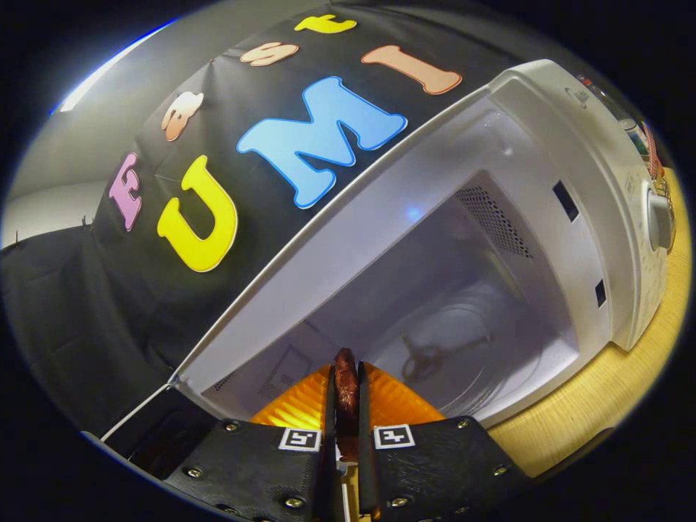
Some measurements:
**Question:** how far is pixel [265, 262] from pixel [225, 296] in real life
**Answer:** About 170 millimeters.

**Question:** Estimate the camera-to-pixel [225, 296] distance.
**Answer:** About 563 millimeters.

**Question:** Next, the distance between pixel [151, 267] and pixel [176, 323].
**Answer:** About 233 millimeters.

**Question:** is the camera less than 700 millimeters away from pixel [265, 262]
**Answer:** Yes.

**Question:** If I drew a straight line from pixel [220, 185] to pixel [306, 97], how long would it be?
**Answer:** About 345 millimeters.

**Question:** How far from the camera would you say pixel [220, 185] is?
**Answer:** About 526 millimeters.

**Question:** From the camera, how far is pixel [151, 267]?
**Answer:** About 595 millimeters.

